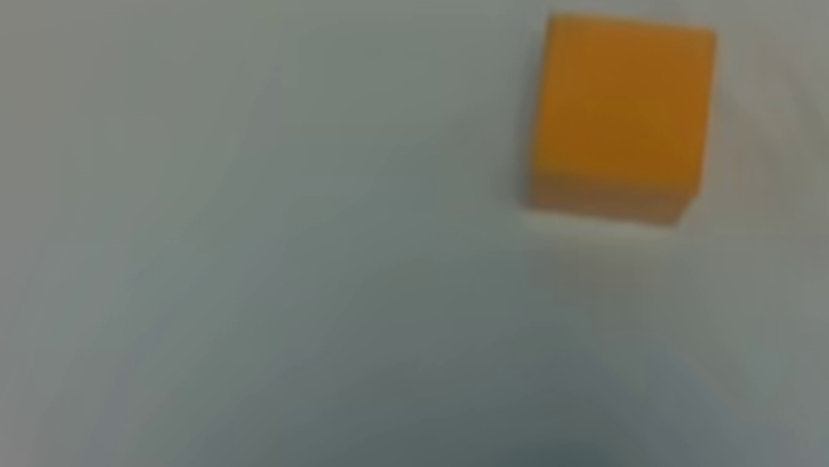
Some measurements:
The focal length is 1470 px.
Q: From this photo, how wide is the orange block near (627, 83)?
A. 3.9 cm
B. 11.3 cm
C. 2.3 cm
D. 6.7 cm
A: A
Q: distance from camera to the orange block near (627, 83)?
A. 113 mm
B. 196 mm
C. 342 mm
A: C
